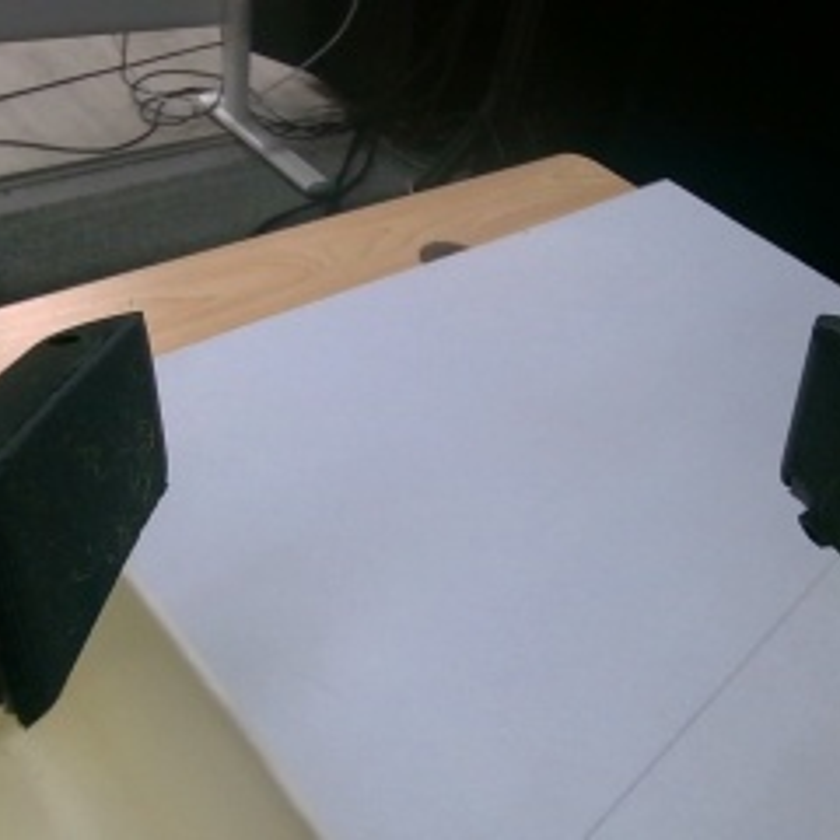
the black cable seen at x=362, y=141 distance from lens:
81 inches.
